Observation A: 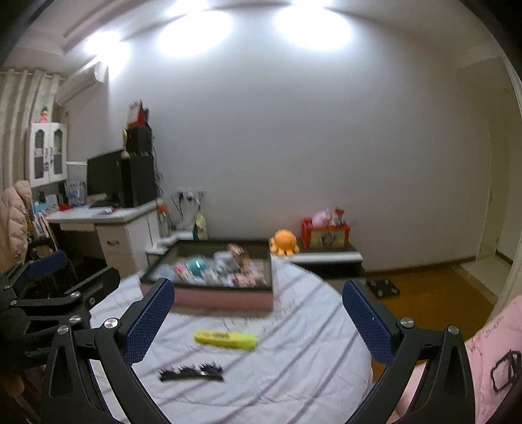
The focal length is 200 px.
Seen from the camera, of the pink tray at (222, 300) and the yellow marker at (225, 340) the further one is the pink tray.
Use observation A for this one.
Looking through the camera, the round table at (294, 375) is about 8.5 in away.
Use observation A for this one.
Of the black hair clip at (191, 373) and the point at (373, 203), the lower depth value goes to the black hair clip at (191, 373).
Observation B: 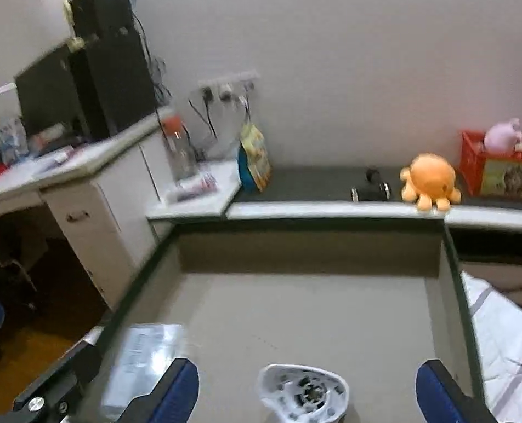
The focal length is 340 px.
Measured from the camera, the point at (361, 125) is 45.9 in away.
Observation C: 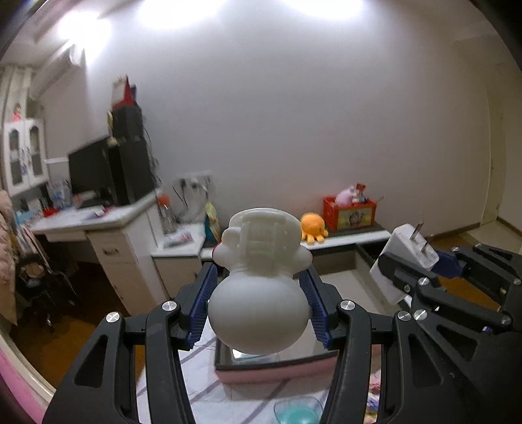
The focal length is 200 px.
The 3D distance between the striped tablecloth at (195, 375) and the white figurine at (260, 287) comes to 9.8 in.
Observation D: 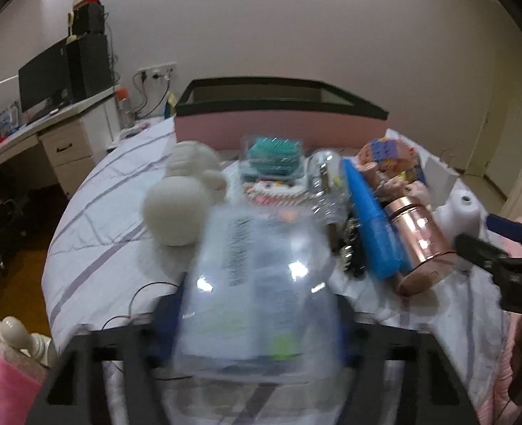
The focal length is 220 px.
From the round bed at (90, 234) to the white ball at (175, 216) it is 3.5 in.
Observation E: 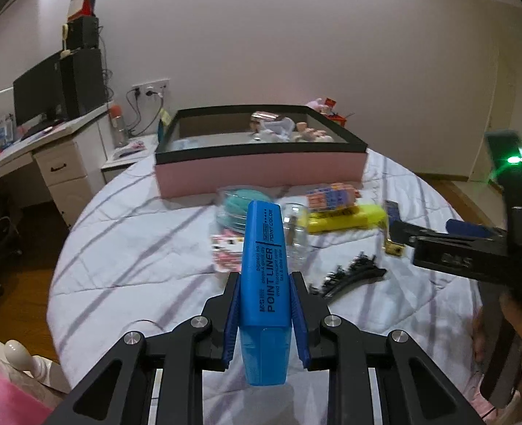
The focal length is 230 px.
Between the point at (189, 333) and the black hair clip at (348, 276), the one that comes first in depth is the point at (189, 333).
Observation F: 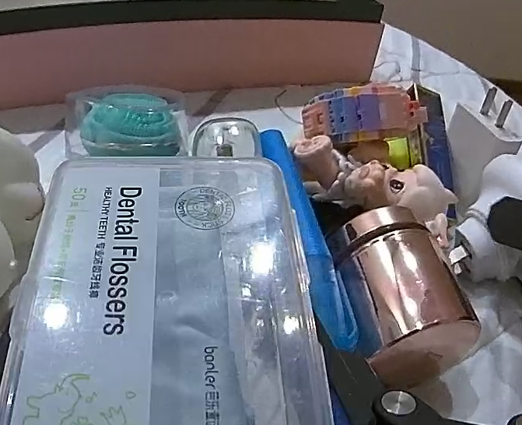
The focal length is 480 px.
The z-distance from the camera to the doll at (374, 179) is 7.5 in.
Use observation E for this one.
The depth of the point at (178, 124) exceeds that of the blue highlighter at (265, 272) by 11.5 in.
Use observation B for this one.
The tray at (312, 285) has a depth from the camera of 12.3 in.
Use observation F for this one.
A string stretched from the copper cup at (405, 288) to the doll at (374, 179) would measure 2.2 in.
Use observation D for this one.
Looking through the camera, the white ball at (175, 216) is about 4.5 in away.
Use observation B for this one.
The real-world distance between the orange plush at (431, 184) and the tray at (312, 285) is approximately 29.6 in.
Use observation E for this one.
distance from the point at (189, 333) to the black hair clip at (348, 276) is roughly 5.5 in
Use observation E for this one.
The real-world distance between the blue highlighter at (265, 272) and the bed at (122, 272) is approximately 5.6 in.
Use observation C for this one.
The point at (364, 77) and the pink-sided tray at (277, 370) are 63.6 in apart.
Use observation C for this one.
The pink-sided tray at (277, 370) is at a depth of 7.2 in.
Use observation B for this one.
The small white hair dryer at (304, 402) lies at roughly 6.9 in from the camera.
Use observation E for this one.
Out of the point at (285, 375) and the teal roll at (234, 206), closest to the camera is the point at (285, 375).
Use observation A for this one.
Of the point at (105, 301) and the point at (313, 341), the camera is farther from the point at (105, 301).
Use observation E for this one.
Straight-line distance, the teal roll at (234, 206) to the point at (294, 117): 13.6 in.
